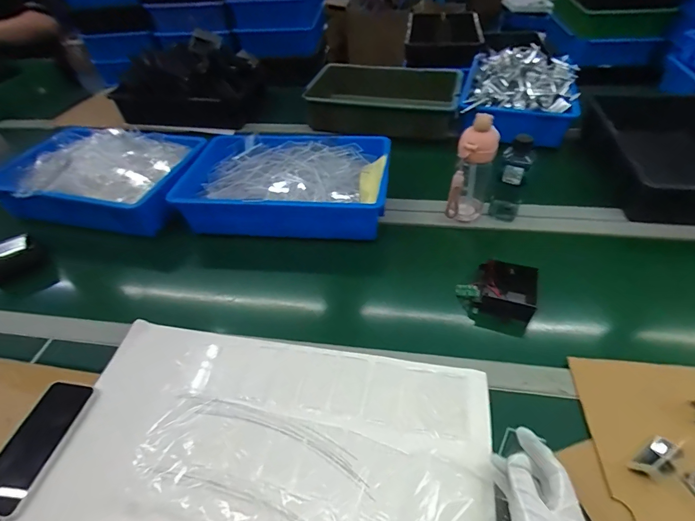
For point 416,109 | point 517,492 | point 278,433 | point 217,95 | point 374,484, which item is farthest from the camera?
point 217,95

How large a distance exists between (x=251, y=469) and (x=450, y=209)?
0.559m

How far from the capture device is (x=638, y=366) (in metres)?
0.514

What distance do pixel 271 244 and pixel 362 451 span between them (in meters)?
0.477

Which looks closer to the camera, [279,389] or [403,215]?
[279,389]

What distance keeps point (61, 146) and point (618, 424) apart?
1.239 meters

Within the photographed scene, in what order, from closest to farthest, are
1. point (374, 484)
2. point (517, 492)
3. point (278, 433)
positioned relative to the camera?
point (517, 492)
point (374, 484)
point (278, 433)

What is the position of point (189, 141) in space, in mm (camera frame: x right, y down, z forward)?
(-409, -308, 964)

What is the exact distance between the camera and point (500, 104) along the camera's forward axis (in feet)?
3.195

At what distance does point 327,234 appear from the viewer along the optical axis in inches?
29.59

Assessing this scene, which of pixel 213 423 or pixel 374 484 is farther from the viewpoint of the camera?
pixel 213 423

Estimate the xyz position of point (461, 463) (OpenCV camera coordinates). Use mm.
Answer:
(133, 236, 433)

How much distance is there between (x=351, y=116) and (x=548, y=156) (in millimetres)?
580

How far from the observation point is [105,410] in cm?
51.8

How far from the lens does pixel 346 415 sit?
49.6cm

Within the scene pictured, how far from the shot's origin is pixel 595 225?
73.2 centimetres

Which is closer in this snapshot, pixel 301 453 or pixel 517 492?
pixel 517 492

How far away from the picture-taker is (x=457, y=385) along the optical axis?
50.8 cm

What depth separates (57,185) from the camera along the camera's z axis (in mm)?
853

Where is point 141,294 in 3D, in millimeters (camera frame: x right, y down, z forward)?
(-1292, 215, 2341)

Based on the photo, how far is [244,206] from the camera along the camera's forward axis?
71.5 centimetres

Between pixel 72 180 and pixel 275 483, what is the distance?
807 mm

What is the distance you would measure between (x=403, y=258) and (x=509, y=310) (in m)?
0.290
